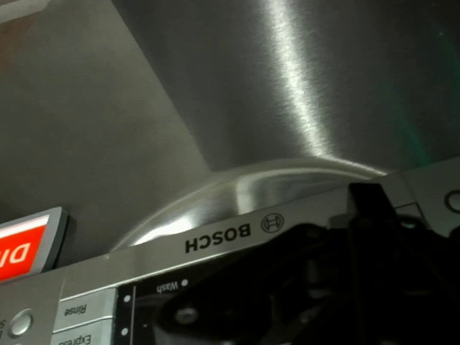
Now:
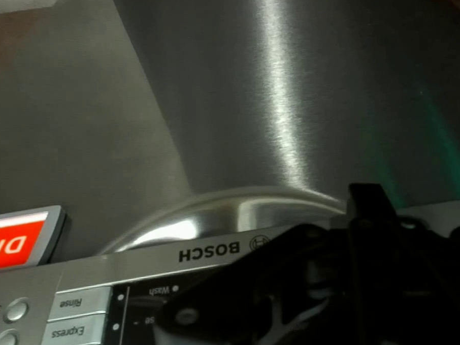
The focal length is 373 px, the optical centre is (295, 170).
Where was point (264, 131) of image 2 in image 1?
[269, 101]
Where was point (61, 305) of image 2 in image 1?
[65, 313]
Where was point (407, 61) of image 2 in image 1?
[420, 1]
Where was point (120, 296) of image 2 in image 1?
[126, 298]
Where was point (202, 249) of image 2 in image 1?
[209, 236]
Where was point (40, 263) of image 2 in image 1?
[44, 270]
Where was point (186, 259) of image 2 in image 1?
[193, 249]
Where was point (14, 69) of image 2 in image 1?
[11, 75]
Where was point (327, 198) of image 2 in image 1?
[345, 164]
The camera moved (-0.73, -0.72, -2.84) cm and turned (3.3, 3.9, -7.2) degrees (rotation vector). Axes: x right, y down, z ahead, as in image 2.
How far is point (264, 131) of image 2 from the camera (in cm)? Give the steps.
Match in image 1: (269, 101)
Lens distortion: small
Without the rotation = (269, 101) rotated by (-3.3, -3.9, 7.2) degrees = (251, 118)
Disparity in x = 251 - 264 = -13 px
Pixels from centre = 251 - 295 = -44 px
Depth = (focal length * move right - pixels from centre * move ahead) / disparity = (373 * (-0.73) - (-44) * (-2.84)) / (-13) = (-272.29 - 124.96) / (-13) = -397.25 / (-13) = 30.6 cm
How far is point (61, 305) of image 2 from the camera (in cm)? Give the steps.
Match in image 1: (65, 313)
Lens distortion: small
Without the rotation = (65, 313) rotated by (-3.3, -3.9, 7.2) degrees = (4, 312)
Disparity in x = 4 - 61 = -57 px
Pixels from centre = 4 - 295 = -291 px
Depth = (focal length * move right - pixels from centre * move ahead) / disparity = (373 * (-0.73) - (-291) * (-2.84)) / (-57) = (-272.29 - 826.44) / (-57) = -1098.73 / (-57) = 19.3 cm
